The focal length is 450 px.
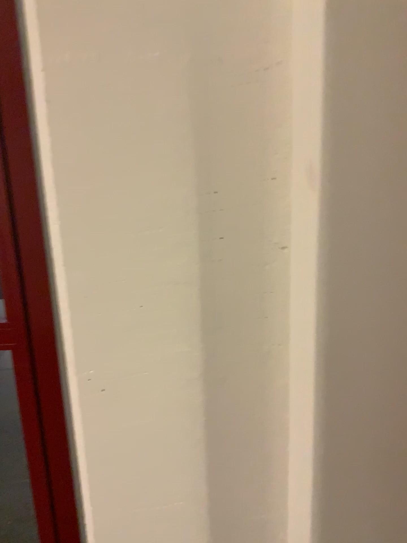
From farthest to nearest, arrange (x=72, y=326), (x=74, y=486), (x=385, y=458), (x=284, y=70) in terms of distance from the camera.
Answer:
(x=74, y=486)
(x=385, y=458)
(x=72, y=326)
(x=284, y=70)

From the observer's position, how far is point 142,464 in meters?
0.85

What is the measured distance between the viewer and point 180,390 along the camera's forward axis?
2.71 ft

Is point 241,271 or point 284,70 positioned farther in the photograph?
point 241,271

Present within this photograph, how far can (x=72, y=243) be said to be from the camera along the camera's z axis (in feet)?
2.41

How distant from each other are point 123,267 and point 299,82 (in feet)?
1.33

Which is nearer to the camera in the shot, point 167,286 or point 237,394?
point 167,286

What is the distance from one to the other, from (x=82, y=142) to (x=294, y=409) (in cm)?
59

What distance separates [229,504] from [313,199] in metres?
0.62

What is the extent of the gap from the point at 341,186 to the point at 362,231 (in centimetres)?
8

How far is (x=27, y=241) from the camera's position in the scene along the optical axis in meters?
1.31

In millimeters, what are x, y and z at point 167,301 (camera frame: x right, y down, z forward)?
(-61, 62, 781)

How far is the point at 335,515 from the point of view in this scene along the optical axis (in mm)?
827

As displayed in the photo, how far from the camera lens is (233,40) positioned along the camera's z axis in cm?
70

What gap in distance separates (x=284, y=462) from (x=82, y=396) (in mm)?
418

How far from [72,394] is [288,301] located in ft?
1.39

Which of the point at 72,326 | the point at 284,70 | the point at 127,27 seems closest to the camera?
the point at 127,27

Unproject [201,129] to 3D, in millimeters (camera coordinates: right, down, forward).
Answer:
(-2, -218, 722)

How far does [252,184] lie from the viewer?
0.76 metres

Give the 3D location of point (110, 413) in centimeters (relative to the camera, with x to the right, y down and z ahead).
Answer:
(-17, 27, 81)

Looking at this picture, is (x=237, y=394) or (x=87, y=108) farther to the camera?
(x=237, y=394)

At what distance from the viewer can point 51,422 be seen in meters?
1.45

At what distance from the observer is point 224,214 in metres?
0.76
